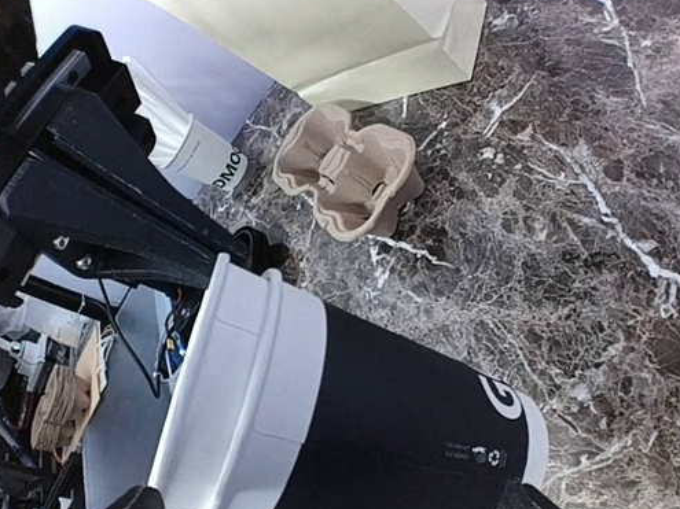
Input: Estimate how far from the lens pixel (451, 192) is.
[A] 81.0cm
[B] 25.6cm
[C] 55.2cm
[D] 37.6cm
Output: D
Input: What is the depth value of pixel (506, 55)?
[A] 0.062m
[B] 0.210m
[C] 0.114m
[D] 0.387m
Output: D
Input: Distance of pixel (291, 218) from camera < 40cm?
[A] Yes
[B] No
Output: B
